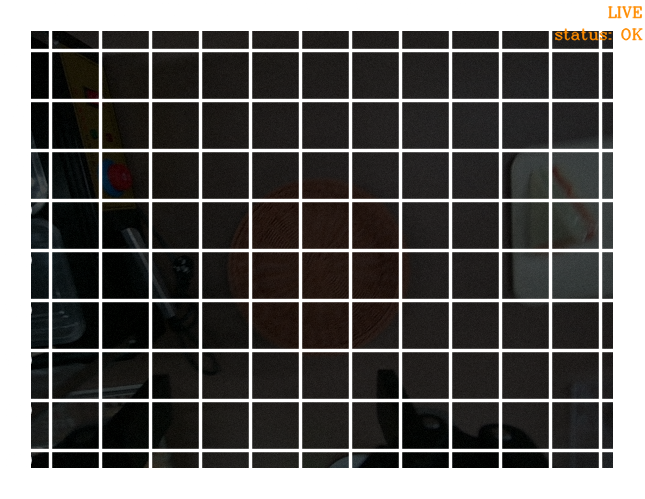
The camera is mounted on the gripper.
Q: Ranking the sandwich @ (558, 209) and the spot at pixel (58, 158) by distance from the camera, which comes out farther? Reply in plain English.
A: That's the sandwich @ (558, 209).
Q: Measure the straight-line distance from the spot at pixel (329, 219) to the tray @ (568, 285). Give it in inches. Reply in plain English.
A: Estimated: 17.1 inches.
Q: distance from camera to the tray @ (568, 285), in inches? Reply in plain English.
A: That's 24.2 inches.
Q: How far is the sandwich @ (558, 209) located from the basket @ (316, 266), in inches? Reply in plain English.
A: Estimated: 15.7 inches.
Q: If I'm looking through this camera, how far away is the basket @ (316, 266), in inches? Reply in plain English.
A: 24.0 inches.
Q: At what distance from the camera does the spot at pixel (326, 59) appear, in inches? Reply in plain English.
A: Its depth is about 22.3 inches.
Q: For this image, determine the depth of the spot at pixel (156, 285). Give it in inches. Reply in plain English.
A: Depth: 21.4 inches.
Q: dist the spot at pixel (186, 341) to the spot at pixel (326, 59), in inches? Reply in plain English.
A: That's roughly 21.8 inches.
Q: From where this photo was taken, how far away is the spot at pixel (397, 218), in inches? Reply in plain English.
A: Its depth is about 23.9 inches.
